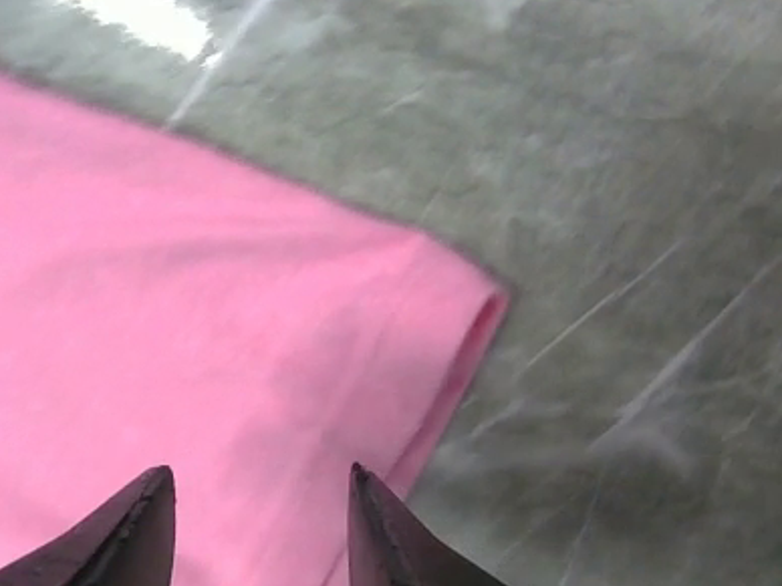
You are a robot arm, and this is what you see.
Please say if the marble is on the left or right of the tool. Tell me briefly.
Right, I think.

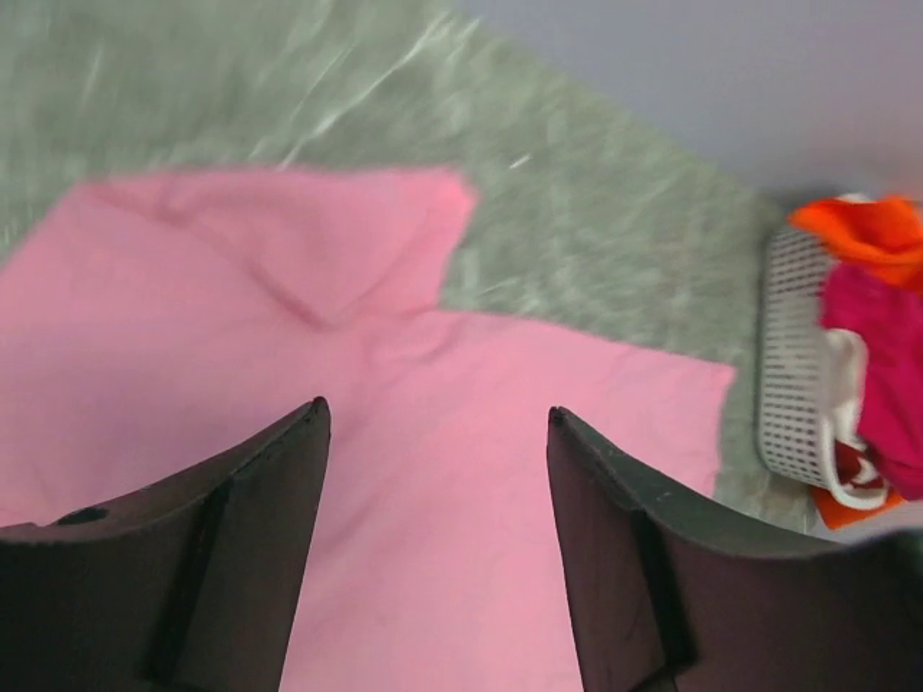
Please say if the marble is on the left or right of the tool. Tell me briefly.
Right, I think.

